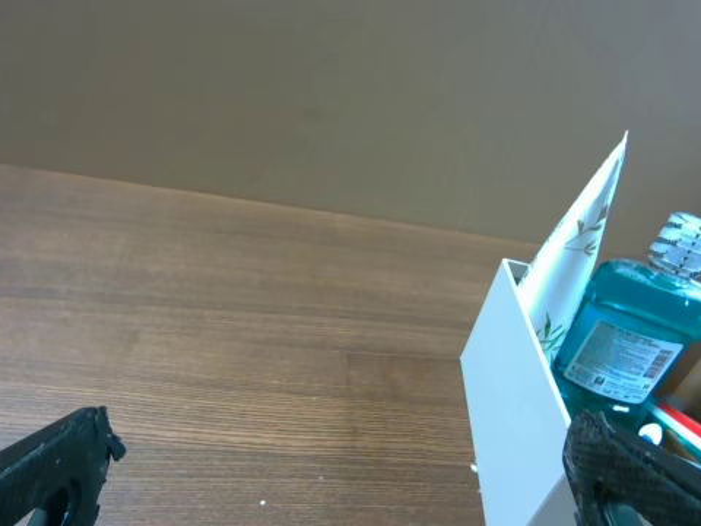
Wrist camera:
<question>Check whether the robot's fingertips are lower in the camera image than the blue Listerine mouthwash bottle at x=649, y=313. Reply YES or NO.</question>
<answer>YES</answer>
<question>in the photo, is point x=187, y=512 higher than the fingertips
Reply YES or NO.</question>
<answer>NO</answer>
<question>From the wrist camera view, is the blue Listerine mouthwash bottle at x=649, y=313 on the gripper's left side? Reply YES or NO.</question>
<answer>NO</answer>
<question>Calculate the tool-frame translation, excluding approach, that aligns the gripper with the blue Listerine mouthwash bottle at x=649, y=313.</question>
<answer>right: 20.3 cm, then down: 9.2 cm</answer>
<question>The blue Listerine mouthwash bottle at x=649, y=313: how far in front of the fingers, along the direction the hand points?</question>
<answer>19.2 cm</answer>
